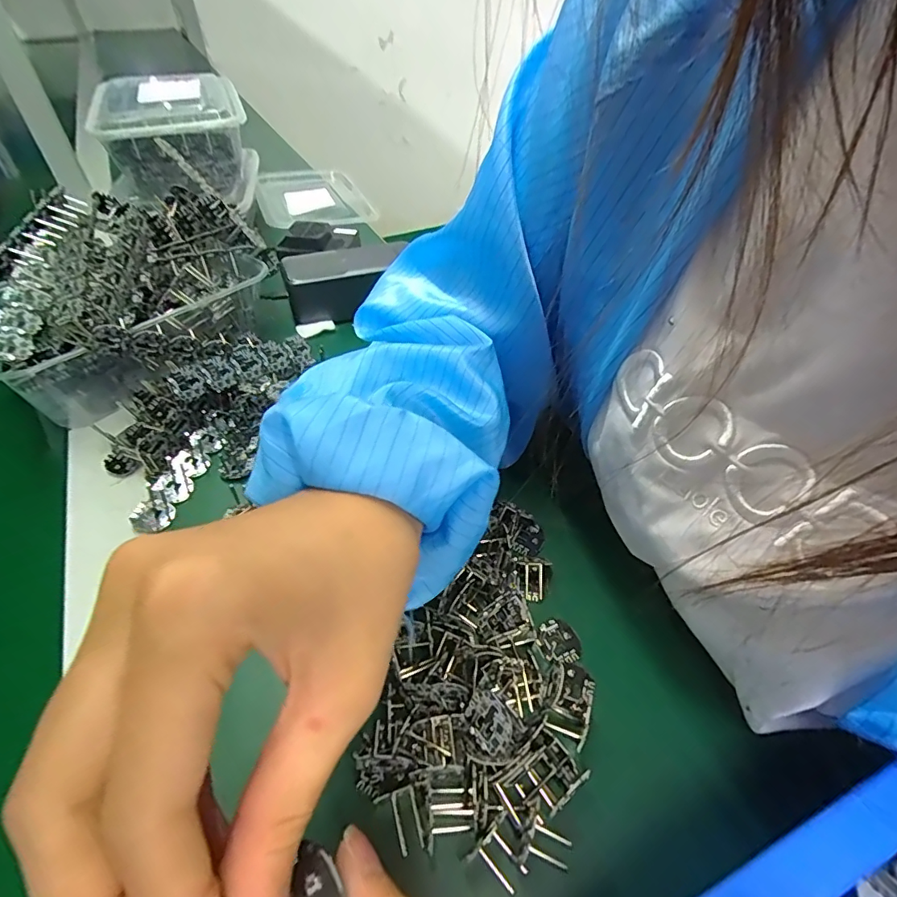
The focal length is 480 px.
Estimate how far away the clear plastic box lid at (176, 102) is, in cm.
52.0
